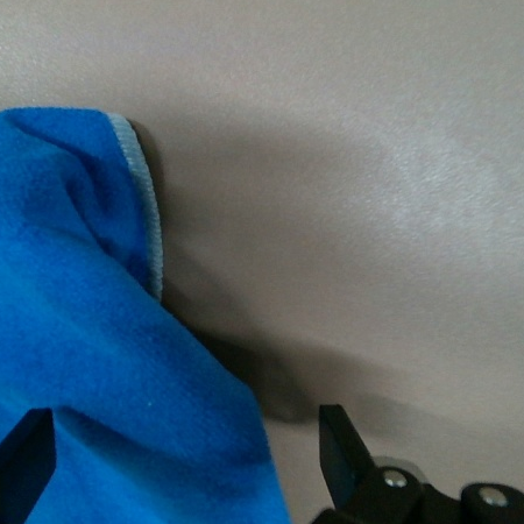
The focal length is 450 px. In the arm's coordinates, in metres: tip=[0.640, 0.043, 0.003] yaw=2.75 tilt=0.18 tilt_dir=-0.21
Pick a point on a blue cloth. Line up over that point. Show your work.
Blue cloth: pixel (27, 229)
Where the gripper would land: (188, 412)
Gap right in the image: about -0.037 m
Gap up in the image: about 0.071 m
Image right, in the arm's axes = (cos(yaw), sin(yaw)) = (cos(2.75), sin(2.75)) = (-0.924, 0.382)
Image up, in the arm's axes = (-sin(yaw), cos(yaw)) = (-0.382, -0.924)
Move = gap right * image right + gap up * image up = -0.037 * (-0.924, 0.382) + 0.071 * (-0.382, -0.924) = (0.007, -0.080) m
Target = tip + move = (0.640, 0.043) + (0.007, -0.080) = (0.647, -0.037) m
Distance to move = sqrt(0.007^2 + (-0.080)^2) = 0.080 m
Lined up before moving (within 0.02 m)? 0.080 >= 0.02, so no
